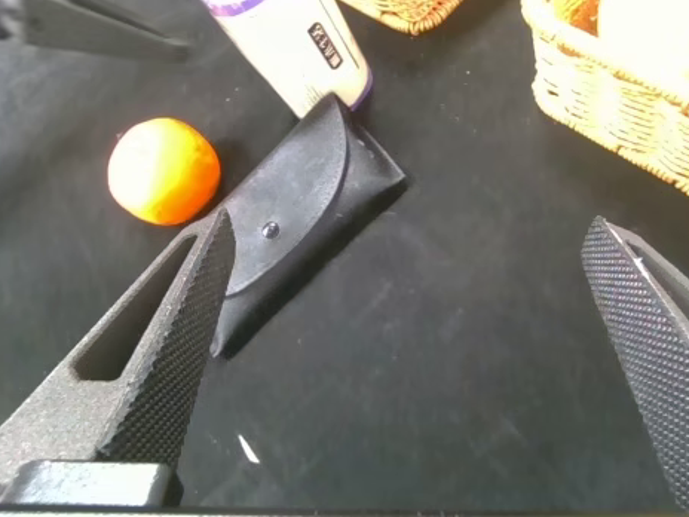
will need to grip the orange at 162,162, how wide is it
A rough figure will do.
7 centimeters.
distance camera the orange at 162,162
A rough figure will do.
32 centimeters.
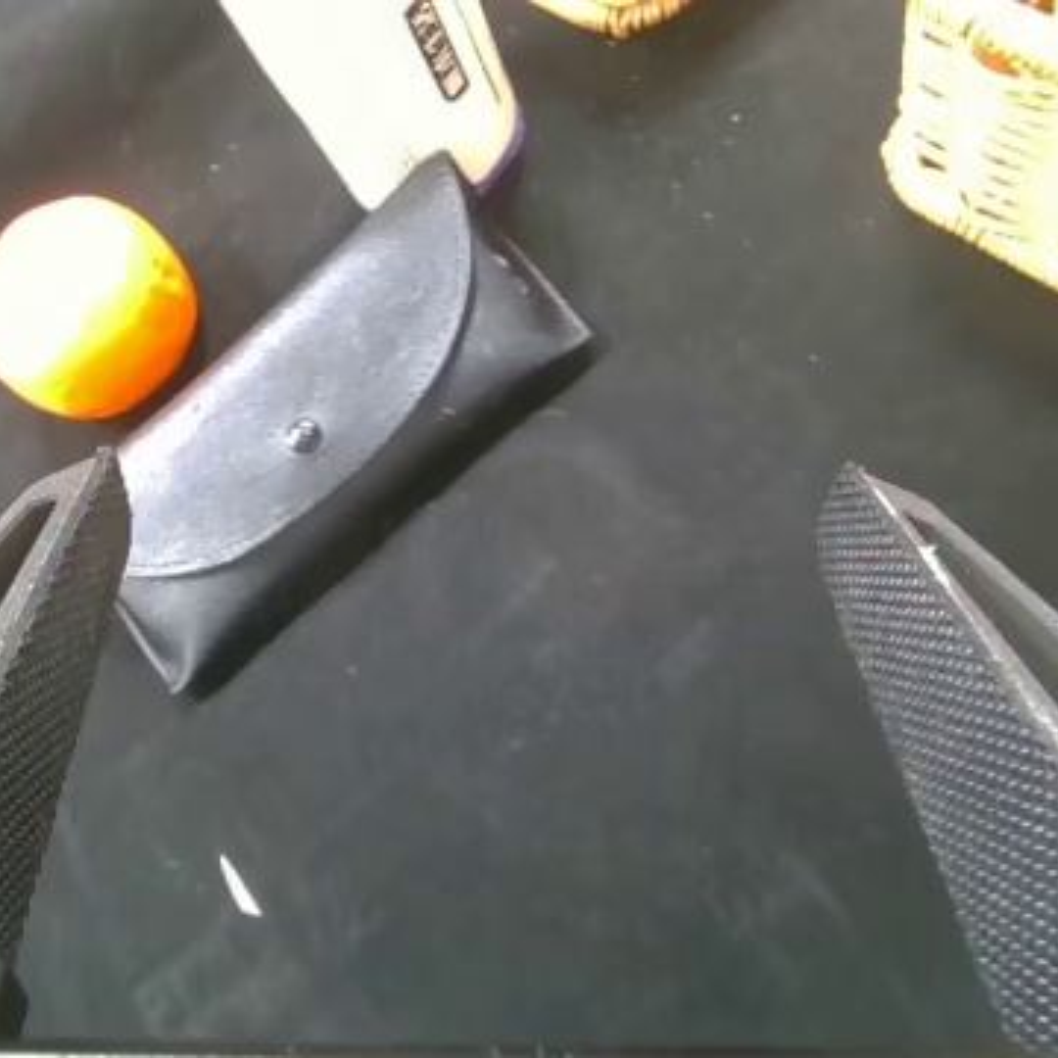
distance camera the orange at 86,304
A rough figure will do.
31 centimeters.
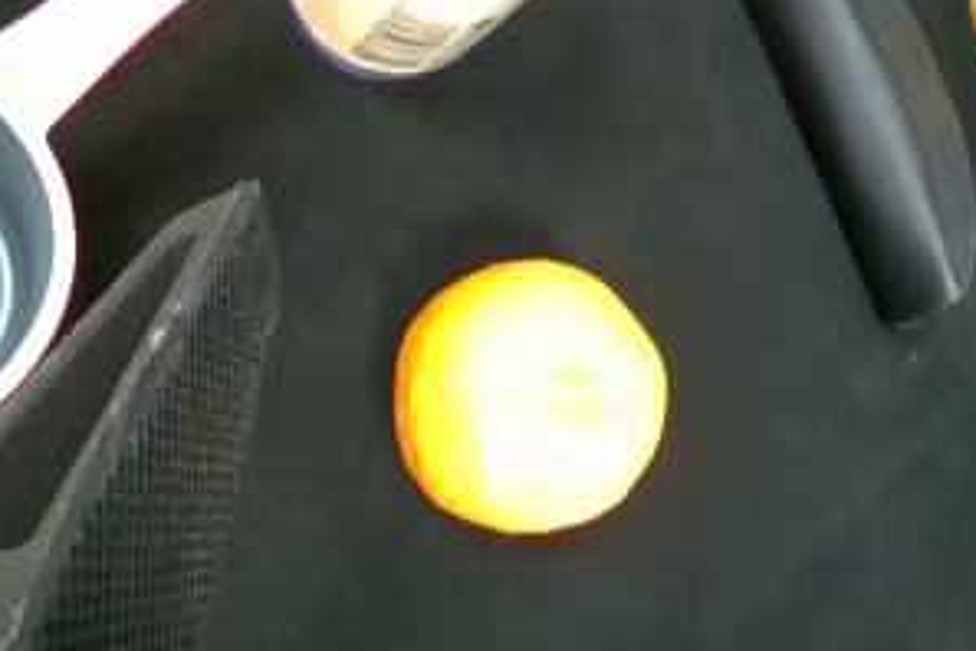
distance camera the orange at 530,373
A rough figure will do.
27 centimeters.
